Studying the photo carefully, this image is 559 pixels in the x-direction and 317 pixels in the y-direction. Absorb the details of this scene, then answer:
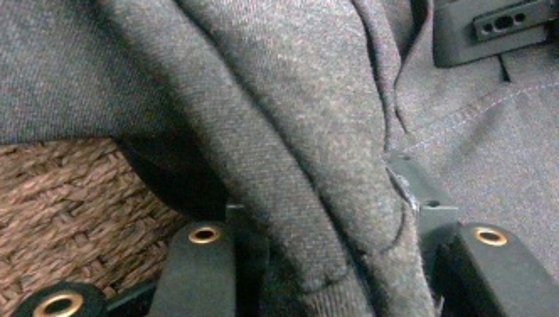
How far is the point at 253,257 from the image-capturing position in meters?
0.075

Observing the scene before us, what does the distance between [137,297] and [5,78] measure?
46 mm

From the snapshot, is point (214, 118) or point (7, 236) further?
point (7, 236)

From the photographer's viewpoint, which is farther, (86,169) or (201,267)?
(86,169)

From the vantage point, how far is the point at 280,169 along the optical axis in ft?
0.208

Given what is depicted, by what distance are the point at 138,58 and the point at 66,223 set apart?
0.107 metres

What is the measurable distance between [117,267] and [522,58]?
0.553 ft

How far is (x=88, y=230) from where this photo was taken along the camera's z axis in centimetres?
14.4

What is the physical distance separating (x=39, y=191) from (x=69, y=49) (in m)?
0.102

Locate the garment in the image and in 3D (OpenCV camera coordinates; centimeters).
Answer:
(271,115), at (-0.1, -0.7, 6.3)

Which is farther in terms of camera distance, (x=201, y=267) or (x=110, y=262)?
(x=110, y=262)

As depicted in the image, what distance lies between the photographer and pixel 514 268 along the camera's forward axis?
0.063 metres

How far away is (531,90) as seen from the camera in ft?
0.423

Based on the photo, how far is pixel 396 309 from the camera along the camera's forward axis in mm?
62

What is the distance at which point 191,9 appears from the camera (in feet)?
0.205

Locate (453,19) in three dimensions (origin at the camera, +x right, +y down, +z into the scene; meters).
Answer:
(0.059, -0.047, 0.123)

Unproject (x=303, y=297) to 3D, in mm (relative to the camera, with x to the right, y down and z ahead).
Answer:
(4, 25, 64)

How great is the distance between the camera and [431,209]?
7.7 centimetres
